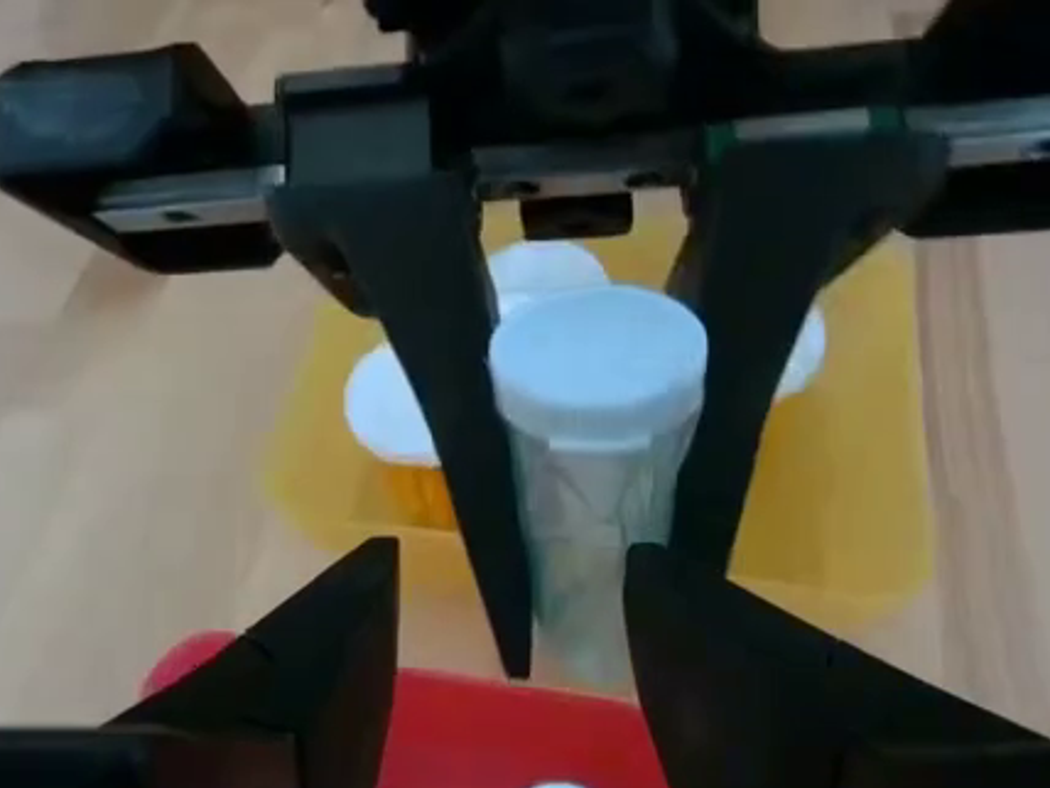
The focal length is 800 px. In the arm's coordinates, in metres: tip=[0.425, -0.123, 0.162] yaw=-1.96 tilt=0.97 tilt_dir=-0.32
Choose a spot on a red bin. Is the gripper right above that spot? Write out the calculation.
Red bin: pixel (433, 786)
Where the gripper would land: (515, 637)
Offset right in the image ≈ -0.023 m
Offset up in the image ≈ -0.003 m
Image right, in the arm's axes = (cos(yaw), sin(yaw)) = (cos(-1.96), sin(-1.96)) = (-0.379, -0.925)
Image up, in the arm's axes = (-sin(yaw), cos(yaw)) = (0.925, -0.379)
Move = offset right * image right + offset up * image up = -0.023 * (-0.379, -0.925) + (-0.003) * (0.925, -0.379) = (0.006, 0.022) m
Target = tip + move = (0.425, -0.123) + (0.006, 0.022) = (0.431, -0.101) m
Length of the move = sqrt(0.006^2 + 0.022^2) = 0.023 m
Lined up (within 0.02 m)? 0.023 >= 0.02, so no
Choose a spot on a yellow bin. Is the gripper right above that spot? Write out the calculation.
Yellow bin: pixel (874, 467)
Where the gripper would land: (515, 637)
Offset right in the image ≈ 0.118 m
Offset up in the image ≈ 0.097 m
Image right, in the arm's axes = (cos(yaw), sin(yaw)) = (cos(-1.96), sin(-1.96)) = (-0.379, -0.925)
Image up, in the arm's axes = (-sin(yaw), cos(yaw)) = (0.925, -0.379)
Move = offset right * image right + offset up * image up = 0.118 * (-0.379, -0.925) + 0.097 * (0.925, -0.379) = (0.045, -0.146) m
Target = tip + move = (0.425, -0.123) + (0.045, -0.146) = (0.470, -0.269) m
Length of the move = sqrt(0.045^2 + (-0.146)^2) = 0.153 m
Lined up (within 0.02 m)? 0.153 >= 0.02, so no
